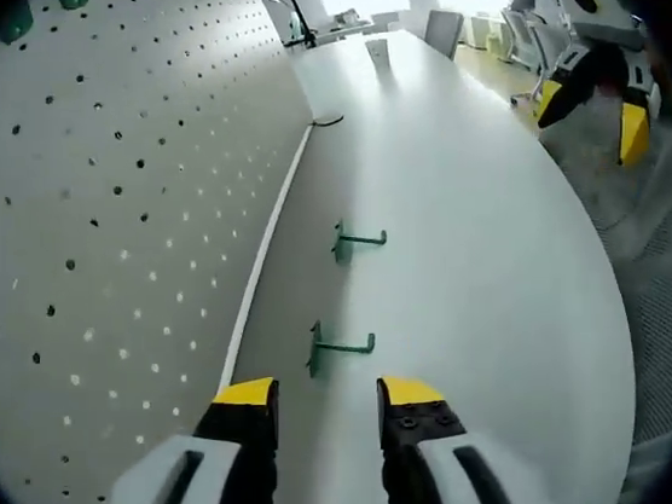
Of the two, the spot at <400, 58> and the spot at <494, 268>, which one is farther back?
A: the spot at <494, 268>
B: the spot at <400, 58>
B: the spot at <400, 58>

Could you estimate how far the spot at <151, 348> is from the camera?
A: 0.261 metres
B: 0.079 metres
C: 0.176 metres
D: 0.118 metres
D: 0.118 metres

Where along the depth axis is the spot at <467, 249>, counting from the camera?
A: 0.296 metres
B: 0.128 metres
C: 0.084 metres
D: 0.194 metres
D: 0.194 metres

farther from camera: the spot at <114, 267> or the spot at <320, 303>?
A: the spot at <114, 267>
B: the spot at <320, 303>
B: the spot at <320, 303>

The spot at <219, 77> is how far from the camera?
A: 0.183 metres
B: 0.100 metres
A: 0.183 metres

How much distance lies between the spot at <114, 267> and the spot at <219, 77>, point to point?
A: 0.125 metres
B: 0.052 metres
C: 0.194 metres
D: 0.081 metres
C: 0.194 metres

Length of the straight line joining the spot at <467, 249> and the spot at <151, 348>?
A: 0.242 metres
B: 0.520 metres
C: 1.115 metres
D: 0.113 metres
A: 0.242 metres

